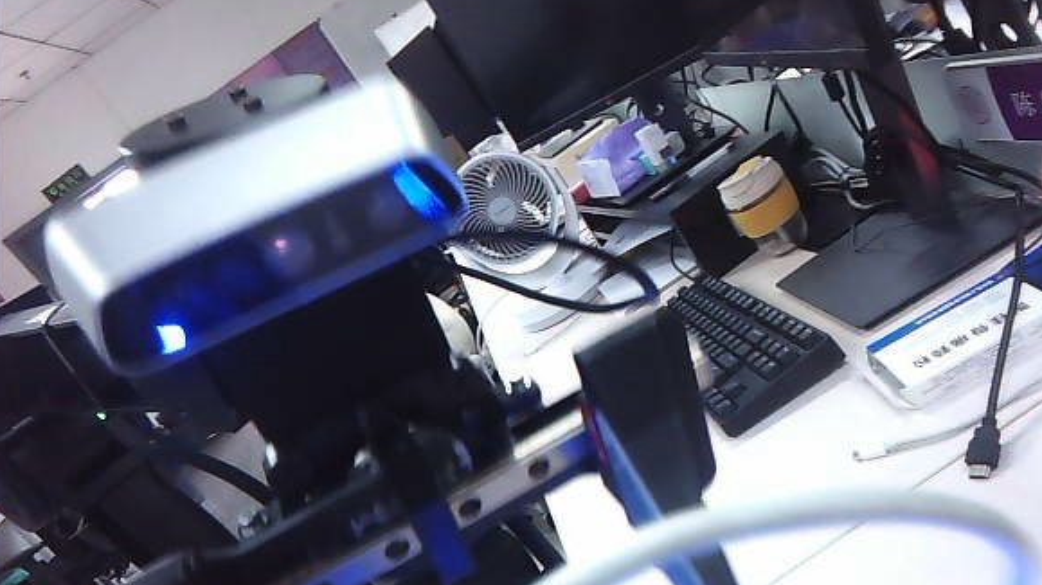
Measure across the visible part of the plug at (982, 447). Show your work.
Actual size ≈ 3.9 cm
Edges: (982, 423), (982, 477)
Size in the image = 477 - 423 = 54 px
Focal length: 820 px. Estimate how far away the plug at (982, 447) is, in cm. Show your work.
Depth = focal length × actual size / size in the image = 820 × 3.9 / 54 = 59.2 cm
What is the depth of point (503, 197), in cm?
139.8
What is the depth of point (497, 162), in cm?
138.0
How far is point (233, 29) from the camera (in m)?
5.188
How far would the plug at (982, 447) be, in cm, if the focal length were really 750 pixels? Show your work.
Depth = focal length × actual size / size in the image = 750 × 3.9 / 54 = 54.2 cm
